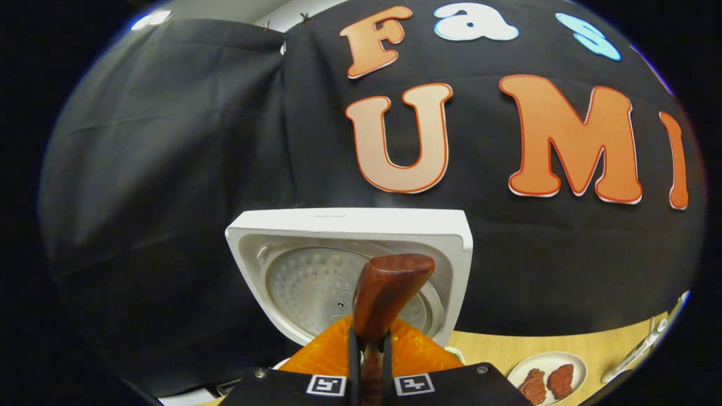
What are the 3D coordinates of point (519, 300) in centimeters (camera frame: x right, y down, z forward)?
(41.6, 28.6, 42.5)

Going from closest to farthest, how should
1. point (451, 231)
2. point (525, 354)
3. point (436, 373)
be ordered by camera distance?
point (436, 373) < point (451, 231) < point (525, 354)

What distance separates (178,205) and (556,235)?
1.102 meters

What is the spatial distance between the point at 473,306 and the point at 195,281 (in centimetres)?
95.5

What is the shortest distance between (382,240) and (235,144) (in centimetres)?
78.3

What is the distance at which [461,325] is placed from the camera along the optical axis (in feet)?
1.745

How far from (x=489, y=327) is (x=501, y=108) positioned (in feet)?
2.183

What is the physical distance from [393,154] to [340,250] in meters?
0.445

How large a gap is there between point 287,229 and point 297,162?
65.3 cm

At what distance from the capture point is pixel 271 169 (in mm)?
786

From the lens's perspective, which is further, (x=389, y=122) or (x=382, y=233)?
(x=389, y=122)

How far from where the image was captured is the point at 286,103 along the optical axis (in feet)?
2.473

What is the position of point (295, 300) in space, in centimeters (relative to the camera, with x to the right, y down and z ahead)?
(-7.4, 12.3, 22.1)

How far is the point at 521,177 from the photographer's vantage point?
0.398 m

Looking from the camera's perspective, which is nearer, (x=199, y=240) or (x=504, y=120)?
(x=504, y=120)

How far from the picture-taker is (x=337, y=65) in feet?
2.012

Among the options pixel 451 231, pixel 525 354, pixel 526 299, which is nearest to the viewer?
pixel 451 231

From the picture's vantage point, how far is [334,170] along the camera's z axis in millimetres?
679

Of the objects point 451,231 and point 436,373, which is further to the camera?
point 451,231

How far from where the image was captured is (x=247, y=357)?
0.668 meters

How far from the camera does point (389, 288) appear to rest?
0.273ft

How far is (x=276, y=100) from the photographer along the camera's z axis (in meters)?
0.771

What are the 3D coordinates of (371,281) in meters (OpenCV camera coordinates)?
(0.004, 0.036, 0.084)
